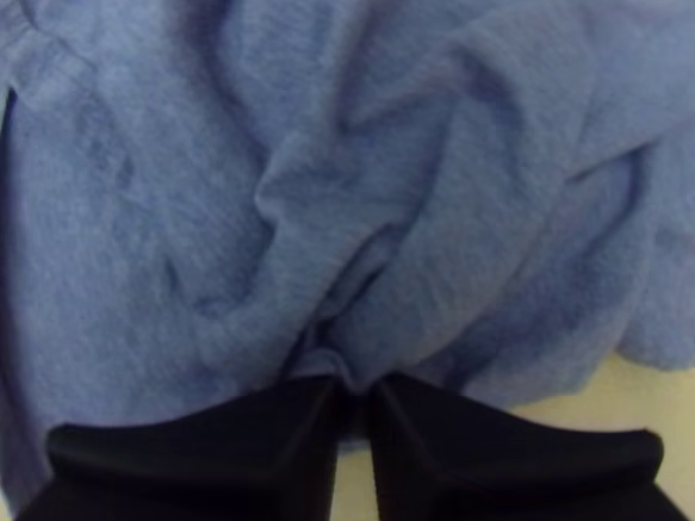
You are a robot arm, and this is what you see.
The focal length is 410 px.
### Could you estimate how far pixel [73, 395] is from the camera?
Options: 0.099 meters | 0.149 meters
0.099 meters

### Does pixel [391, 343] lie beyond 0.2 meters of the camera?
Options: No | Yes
No

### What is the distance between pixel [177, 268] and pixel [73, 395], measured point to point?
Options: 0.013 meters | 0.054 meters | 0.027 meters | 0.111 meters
0.054 meters

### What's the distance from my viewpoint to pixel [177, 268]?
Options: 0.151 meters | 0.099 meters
0.099 meters

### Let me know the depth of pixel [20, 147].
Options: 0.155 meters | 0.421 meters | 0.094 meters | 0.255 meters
0.094 meters

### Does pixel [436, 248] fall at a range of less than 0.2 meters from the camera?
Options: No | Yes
Yes

